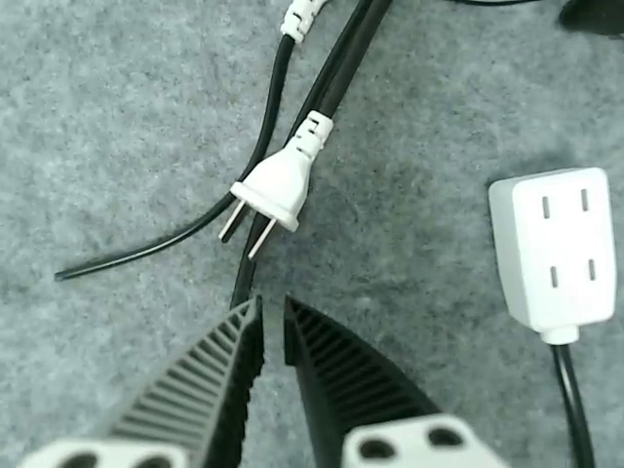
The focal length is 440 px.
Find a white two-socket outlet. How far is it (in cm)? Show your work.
Pixel: (553, 255)
Edge pixels: (546, 173), (566, 325)
Apparent size = √((566 - 546)² + (325 - 173)²) = 153 px
Physical size ≈ 4.2 cm
Depth = focal length · physical size / apparent size = 440 · 4.2 / 153 = 12.1 cm
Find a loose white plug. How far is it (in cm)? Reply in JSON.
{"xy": [278, 188], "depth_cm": 12.1}
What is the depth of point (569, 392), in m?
0.13
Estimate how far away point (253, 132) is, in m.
0.14
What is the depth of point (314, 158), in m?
0.13
